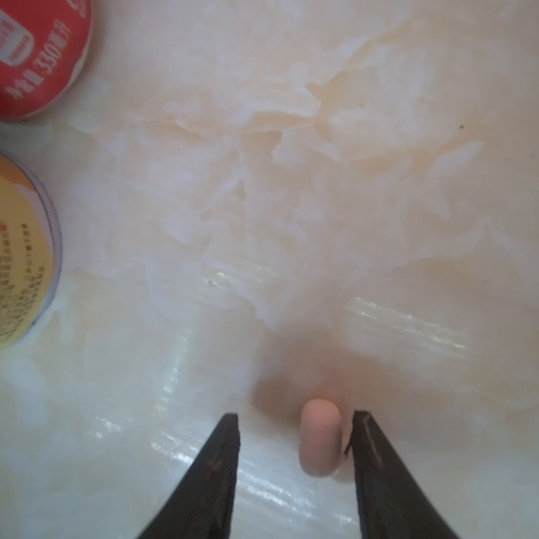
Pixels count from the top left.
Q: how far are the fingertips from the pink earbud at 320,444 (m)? 0.011 meters.
